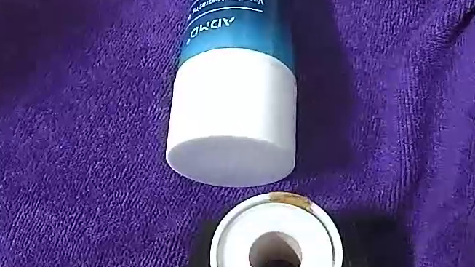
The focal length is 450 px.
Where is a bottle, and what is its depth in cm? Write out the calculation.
Position in the image: (235, 57)
Opposite edges: (177, 57), (296, 69)
Size in the image = √((296 - 177)² + (69 - 57)²) = 120 px
Actual size ≈ 3.4 cm
Distance = focal length × actual size / size in the image = 450 × 3.4 / 120 = 12.8 cm
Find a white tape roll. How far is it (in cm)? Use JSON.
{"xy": [277, 258], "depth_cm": 10.8}
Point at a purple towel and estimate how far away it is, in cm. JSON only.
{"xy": [52, 100], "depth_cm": 15.3}
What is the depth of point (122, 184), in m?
0.137
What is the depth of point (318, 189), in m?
0.133
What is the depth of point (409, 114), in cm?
13.8
